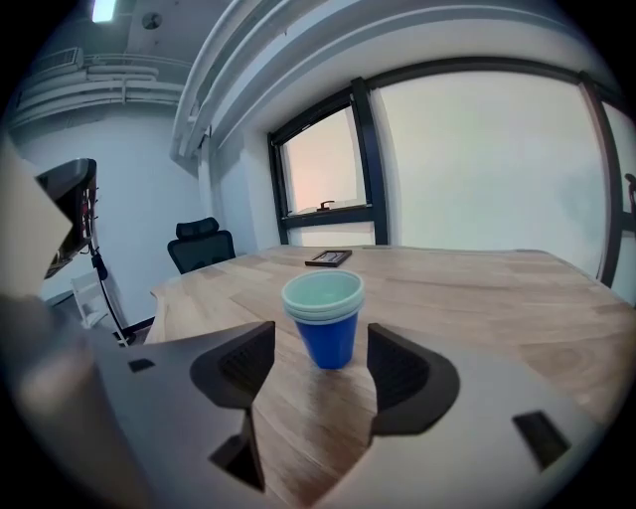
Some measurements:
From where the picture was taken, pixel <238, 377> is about 5.3 cm away.
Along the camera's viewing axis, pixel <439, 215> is 70.5 cm out.
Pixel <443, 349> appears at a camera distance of 11.9 cm.
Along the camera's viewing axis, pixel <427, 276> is 28.6 cm out.
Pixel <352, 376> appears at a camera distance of 12.1 cm.
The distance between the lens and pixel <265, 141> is 121.5 cm.
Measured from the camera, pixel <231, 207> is 144.7 cm away.
